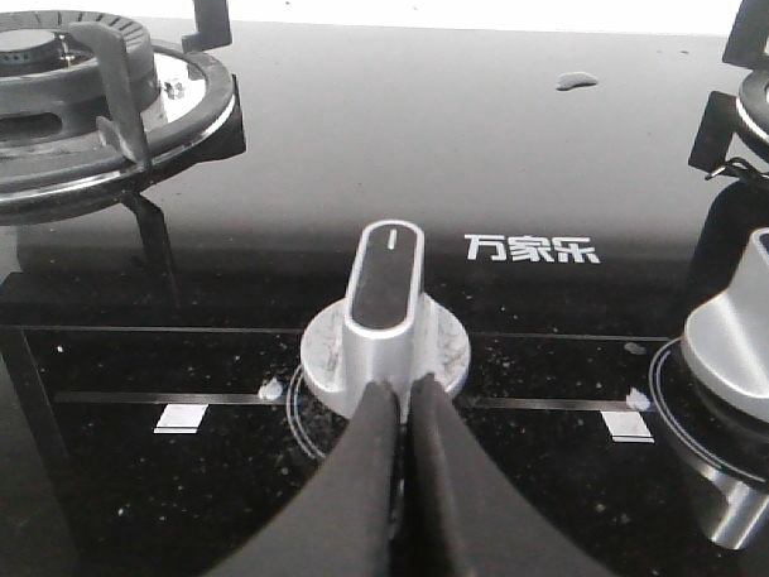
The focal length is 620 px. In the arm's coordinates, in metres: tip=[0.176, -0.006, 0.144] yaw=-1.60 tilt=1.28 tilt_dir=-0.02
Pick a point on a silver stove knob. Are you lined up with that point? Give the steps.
Silver stove knob: at (385, 325)
Going straight down, the gripper lands at: (399, 532)
Offset right in the picture ≈ -0.004 m
Offset up in the picture ≈ 0.021 m
Picture right, in the arm's axes = (cos(yaw), sin(yaw)) = (cos(-1.60), sin(-1.60)) = (-0.029, -1.000)
Picture up, in the arm's axes = (-sin(yaw), cos(yaw)) = (1.000, -0.029)
Move = offset right · picture right + offset up · picture up = -0.004 · (-0.029, -1.000) + 0.021 · (1.000, -0.029) = (0.021, 0.003) m
Target = tip + move = (0.176, -0.006) + (0.021, 0.003) = (0.197, -0.003) m
Distance to move = √(0.021² + 0.003²) = 0.021 m
Lined up (within 0.02 m)? 0.021 ≥ 0.02, so no
